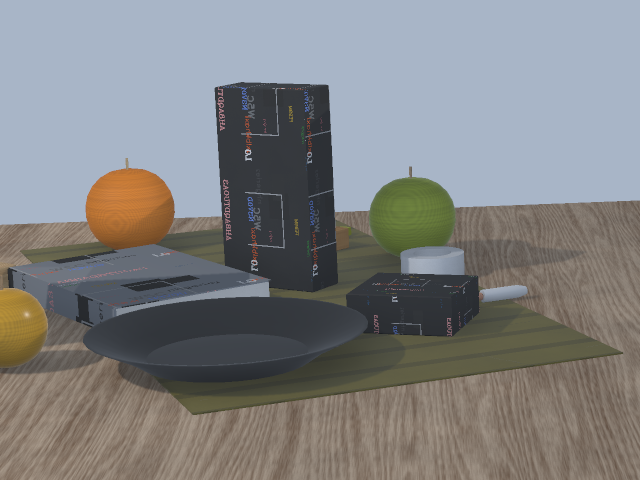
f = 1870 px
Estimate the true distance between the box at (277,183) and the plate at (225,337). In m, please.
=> 0.2 m
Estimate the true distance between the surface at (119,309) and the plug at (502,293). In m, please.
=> 0.3 m
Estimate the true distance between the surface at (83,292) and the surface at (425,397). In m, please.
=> 0.4 m
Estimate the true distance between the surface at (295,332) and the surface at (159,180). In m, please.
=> 0.4 m
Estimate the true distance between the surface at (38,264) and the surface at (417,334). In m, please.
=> 0.4 m
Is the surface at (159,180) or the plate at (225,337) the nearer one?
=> the plate at (225,337)
